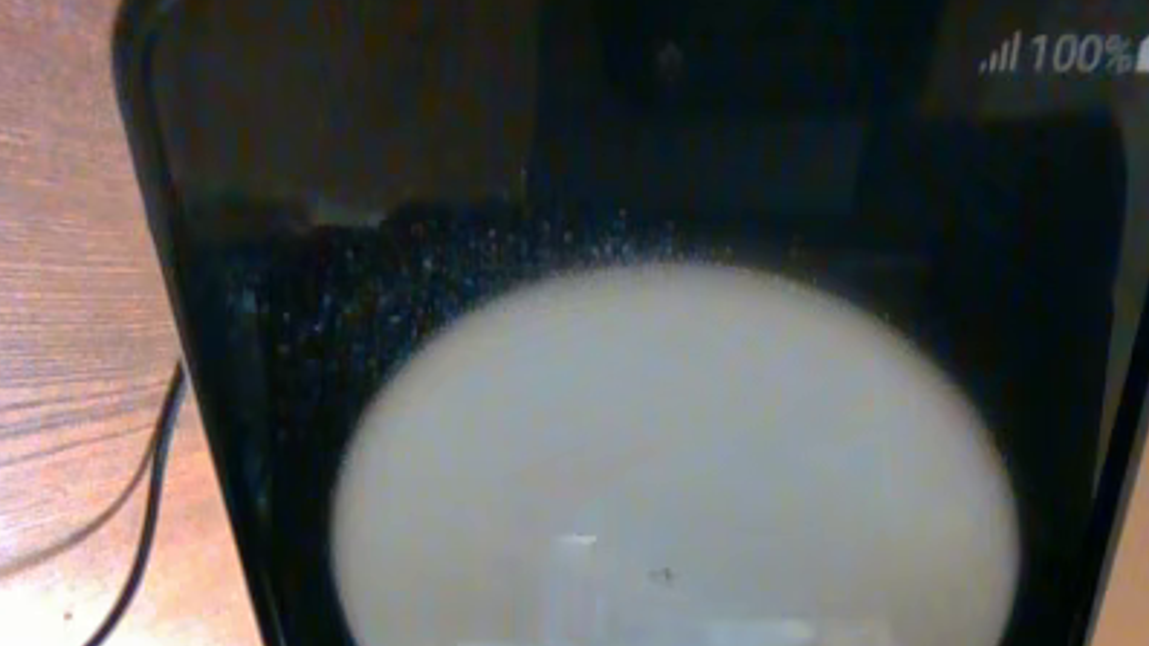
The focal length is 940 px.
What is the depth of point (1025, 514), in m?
0.076
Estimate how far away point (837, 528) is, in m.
0.077
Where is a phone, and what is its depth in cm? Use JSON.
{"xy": [672, 241], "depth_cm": 6.7}
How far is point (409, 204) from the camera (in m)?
0.066
